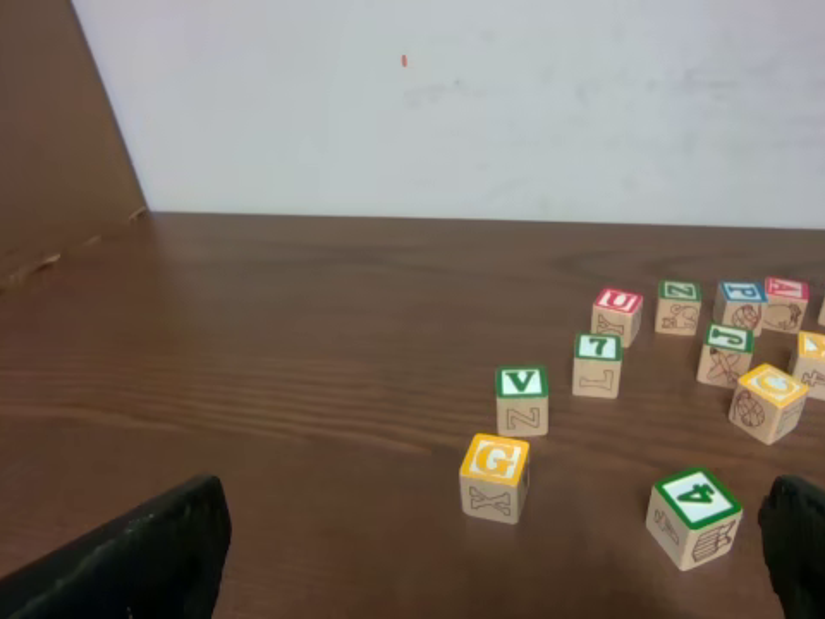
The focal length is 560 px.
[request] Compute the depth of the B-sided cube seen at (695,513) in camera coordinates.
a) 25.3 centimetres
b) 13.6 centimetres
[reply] a)
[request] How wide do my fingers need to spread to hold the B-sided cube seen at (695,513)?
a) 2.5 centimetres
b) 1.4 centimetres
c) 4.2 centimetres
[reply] c)
